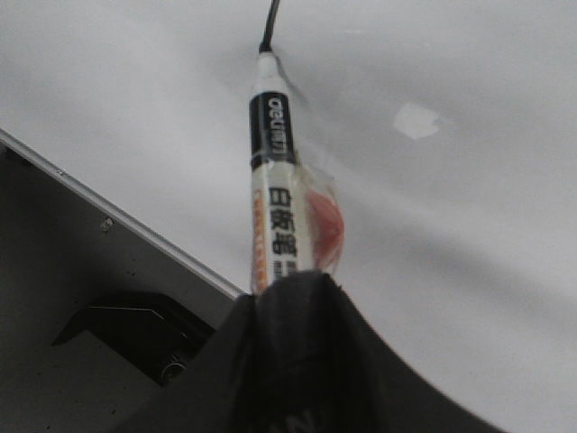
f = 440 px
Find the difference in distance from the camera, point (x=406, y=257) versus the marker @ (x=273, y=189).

By about 0.075 m.

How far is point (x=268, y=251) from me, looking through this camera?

It's roughly 0.118 m from the lens.

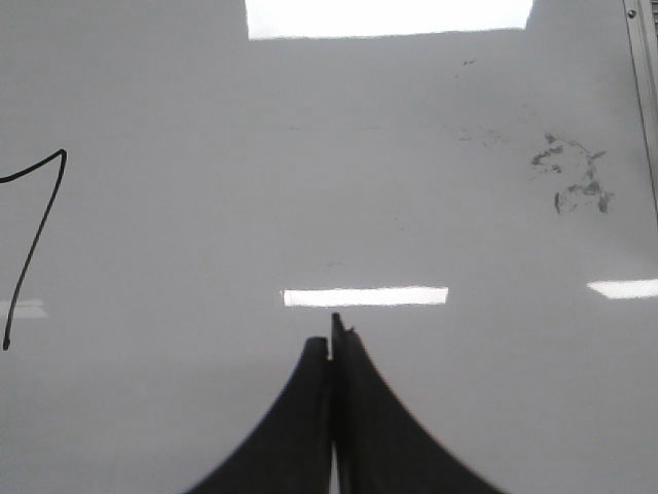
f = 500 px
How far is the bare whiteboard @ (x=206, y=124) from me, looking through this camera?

It's roughly 0.367 m from the lens.

